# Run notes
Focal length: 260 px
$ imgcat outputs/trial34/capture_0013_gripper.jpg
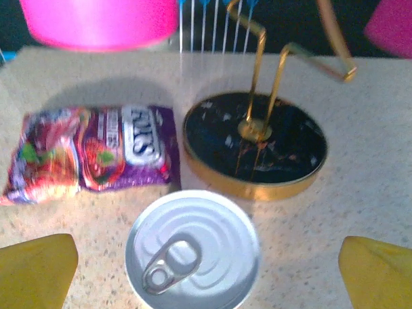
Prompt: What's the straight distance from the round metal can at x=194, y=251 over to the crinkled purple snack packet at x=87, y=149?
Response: Roughly 14.0 cm.

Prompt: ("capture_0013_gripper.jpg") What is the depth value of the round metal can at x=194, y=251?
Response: Roughly 14.7 cm.

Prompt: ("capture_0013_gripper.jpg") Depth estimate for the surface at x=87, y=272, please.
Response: Roughly 19.1 cm.

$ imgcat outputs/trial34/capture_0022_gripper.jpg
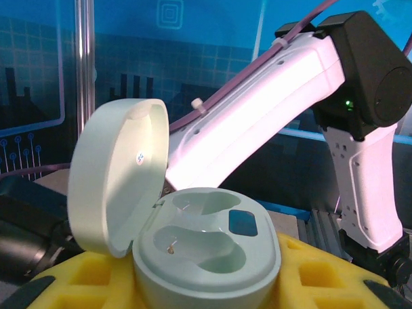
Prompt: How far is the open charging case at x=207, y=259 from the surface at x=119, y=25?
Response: Roughly 82.8 cm.

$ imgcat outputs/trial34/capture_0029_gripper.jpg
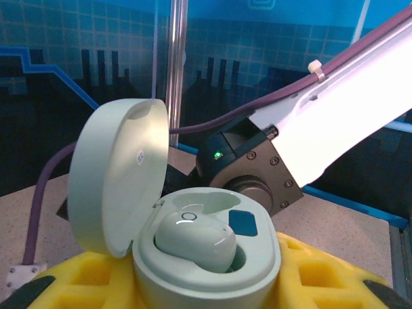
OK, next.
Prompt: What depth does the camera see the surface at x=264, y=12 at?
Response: Roughly 69.0 cm.

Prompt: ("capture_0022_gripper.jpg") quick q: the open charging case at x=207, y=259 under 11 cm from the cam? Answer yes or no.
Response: Yes.

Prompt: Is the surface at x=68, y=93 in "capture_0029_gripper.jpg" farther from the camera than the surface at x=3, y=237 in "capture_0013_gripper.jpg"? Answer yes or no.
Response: Yes.

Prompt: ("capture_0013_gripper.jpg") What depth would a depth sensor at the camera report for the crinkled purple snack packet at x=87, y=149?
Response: Roughly 22.9 cm.

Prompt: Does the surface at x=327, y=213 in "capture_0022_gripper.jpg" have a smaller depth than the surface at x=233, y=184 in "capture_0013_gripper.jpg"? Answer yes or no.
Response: No.

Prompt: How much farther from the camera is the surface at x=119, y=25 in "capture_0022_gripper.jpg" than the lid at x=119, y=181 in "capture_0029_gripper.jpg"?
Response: 67.4 cm.

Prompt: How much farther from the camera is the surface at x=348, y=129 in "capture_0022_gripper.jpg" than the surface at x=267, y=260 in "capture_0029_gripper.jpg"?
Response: 21.1 cm.

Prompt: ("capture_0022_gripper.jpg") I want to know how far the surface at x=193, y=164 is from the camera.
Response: Roughly 20.7 cm.

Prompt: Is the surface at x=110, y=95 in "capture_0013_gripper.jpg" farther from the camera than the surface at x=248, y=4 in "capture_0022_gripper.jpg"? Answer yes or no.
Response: No.

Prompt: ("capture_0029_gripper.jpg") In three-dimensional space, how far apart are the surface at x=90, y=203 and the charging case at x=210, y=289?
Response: Roughly 3.5 cm.

